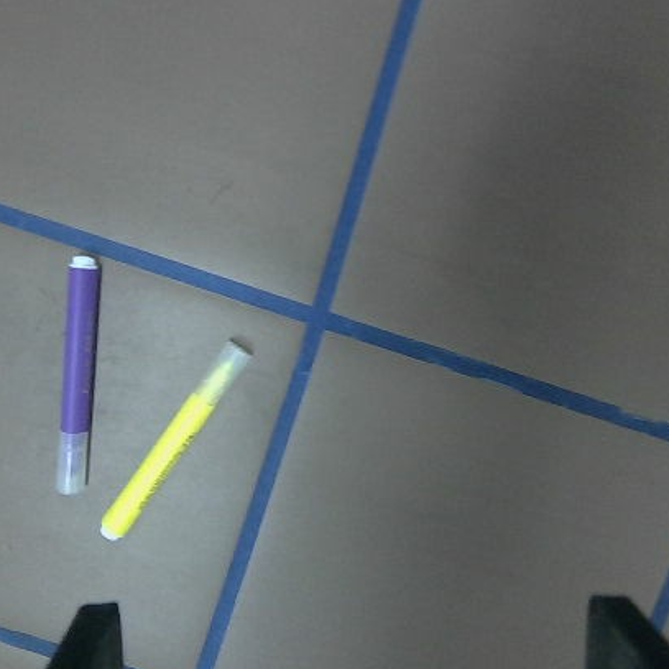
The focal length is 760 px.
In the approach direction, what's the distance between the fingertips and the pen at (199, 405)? 0.285 m
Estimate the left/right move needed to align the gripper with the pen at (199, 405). 0.068 m left
